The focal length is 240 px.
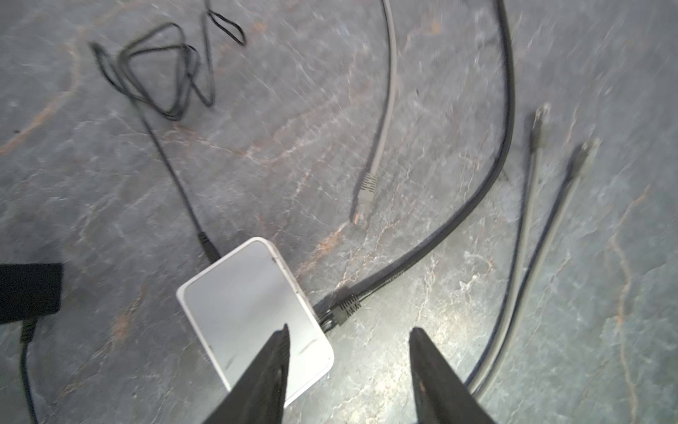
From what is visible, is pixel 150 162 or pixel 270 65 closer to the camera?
pixel 150 162

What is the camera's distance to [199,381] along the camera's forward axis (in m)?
0.177

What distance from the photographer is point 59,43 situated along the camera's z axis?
21.4 centimetres

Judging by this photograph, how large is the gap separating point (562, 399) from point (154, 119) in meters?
0.414

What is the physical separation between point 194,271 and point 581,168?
1.179ft

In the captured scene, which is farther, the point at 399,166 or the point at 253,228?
the point at 399,166

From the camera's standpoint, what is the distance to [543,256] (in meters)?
0.214

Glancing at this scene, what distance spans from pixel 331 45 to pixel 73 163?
246 millimetres

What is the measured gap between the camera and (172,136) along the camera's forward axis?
0.208 m

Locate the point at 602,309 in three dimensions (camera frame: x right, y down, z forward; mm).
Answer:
(236, 86, 217)

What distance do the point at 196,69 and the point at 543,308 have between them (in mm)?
374

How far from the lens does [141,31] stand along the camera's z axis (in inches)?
8.79

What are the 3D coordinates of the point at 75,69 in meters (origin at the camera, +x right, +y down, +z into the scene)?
(-0.237, -0.115, 0.211)

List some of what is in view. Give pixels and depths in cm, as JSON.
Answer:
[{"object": "ribbed black plug", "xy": [344, 310], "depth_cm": 18.3}, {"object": "switch", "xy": [253, 312], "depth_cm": 16.9}]

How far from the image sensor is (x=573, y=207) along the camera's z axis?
0.233 meters

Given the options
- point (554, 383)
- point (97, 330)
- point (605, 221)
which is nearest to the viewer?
point (97, 330)

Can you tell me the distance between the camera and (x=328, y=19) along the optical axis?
0.245 meters

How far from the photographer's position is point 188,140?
20.9cm
